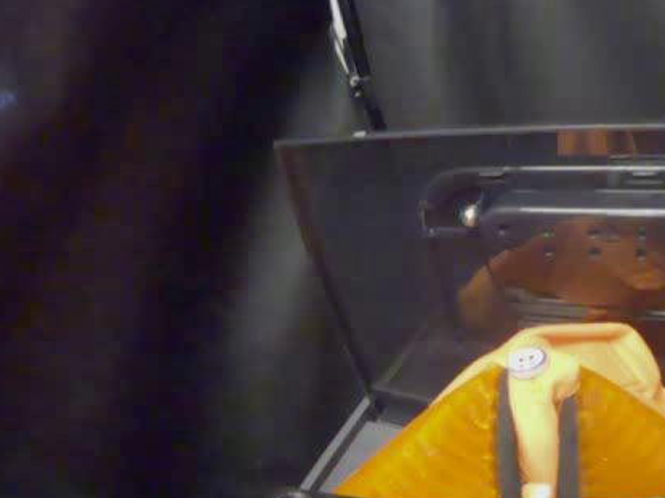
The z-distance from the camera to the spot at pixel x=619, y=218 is 17.1 cm.
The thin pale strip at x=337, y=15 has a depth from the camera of 38.7 cm.
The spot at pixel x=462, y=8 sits 34.1 cm from the camera.
